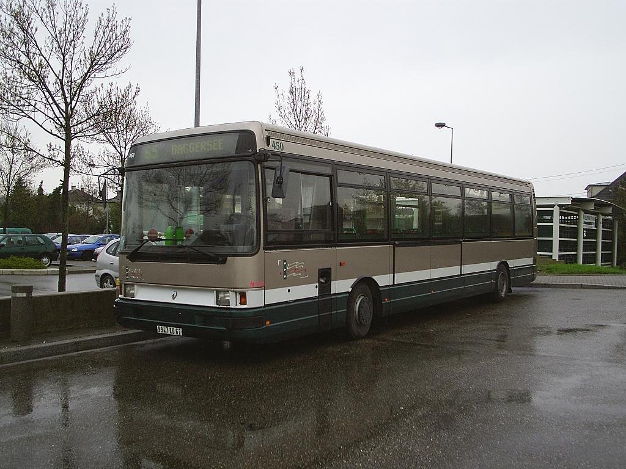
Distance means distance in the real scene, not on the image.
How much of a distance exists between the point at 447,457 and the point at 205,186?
461 centimetres

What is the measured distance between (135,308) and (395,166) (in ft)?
16.9

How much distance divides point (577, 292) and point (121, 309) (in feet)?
44.8

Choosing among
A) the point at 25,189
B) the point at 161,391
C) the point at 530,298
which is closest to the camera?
the point at 161,391

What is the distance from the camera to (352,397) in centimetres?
626

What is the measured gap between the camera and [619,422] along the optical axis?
5492 millimetres

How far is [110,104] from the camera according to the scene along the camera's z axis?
1311 centimetres

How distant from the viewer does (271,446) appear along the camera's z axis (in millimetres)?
4836

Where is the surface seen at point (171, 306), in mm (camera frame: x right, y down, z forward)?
(-1872, 950, 7840)

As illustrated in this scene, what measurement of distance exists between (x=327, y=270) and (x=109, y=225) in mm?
57612

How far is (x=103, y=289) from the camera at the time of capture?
10.1 meters

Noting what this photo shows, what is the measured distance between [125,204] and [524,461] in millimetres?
6192

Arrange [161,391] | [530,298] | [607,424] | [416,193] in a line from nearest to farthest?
[607,424] → [161,391] → [416,193] → [530,298]

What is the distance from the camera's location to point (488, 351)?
28.6ft

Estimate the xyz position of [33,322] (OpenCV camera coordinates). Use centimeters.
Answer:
(-418, 131, 888)

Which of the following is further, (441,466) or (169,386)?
(169,386)

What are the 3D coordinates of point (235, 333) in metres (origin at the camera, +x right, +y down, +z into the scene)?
(-0.96, 1.23, 7.32)

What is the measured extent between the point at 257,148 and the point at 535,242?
1181 centimetres

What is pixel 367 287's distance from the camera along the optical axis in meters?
9.73

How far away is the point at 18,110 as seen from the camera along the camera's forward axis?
12.5 m

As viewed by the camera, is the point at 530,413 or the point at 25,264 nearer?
the point at 530,413

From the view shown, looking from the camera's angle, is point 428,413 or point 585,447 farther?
point 428,413

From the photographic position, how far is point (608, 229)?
44.9 m
